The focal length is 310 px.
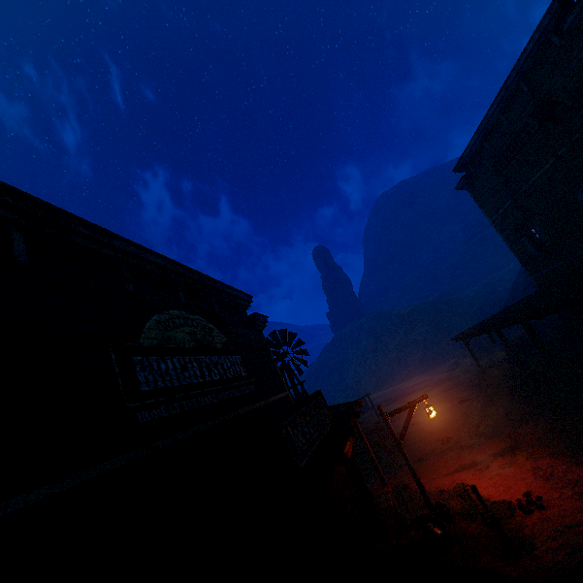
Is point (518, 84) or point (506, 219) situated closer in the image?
point (518, 84)

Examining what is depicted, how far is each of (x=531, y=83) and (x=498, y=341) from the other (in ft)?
84.5

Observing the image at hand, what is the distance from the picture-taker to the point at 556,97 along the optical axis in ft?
40.1

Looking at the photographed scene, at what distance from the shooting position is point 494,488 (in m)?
8.92

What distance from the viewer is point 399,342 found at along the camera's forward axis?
173 ft

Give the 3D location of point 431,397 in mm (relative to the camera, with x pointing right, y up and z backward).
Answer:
(11520, -8781, -25214)

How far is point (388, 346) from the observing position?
54018 millimetres

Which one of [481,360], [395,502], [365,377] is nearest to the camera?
[395,502]

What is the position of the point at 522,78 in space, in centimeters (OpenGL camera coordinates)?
(972, 897, -1307)

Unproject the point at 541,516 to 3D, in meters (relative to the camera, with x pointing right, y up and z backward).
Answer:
(5.82, -5.26, -6.99)

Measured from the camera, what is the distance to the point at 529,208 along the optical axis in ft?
51.3

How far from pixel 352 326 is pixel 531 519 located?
6910 cm

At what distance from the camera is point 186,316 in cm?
761

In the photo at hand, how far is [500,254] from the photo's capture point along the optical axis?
220ft

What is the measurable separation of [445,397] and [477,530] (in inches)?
661

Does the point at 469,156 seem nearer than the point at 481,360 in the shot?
Yes

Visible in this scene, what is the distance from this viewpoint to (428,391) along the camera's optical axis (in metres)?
28.3

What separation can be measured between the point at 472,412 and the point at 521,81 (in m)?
15.8

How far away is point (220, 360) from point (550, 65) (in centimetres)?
1631

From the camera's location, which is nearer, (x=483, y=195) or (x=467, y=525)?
(x=467, y=525)

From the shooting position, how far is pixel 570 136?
12320 mm

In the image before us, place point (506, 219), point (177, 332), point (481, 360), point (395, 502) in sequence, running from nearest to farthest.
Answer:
point (177, 332), point (395, 502), point (506, 219), point (481, 360)

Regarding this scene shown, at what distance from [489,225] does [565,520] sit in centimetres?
8340
